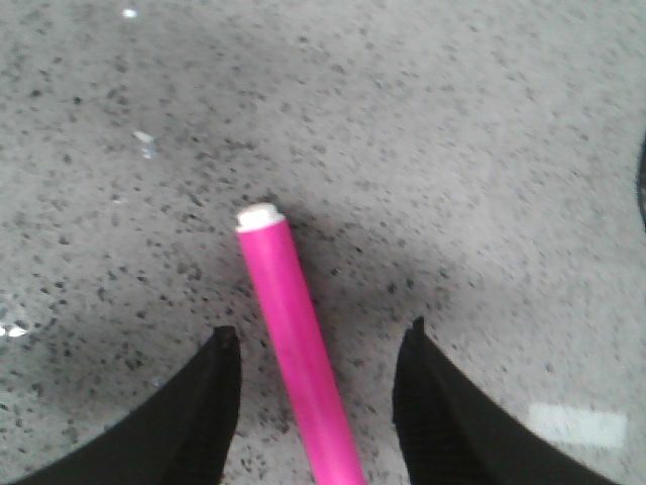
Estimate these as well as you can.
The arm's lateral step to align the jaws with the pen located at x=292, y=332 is 9 mm to the left.
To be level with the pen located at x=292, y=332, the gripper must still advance 34 mm.
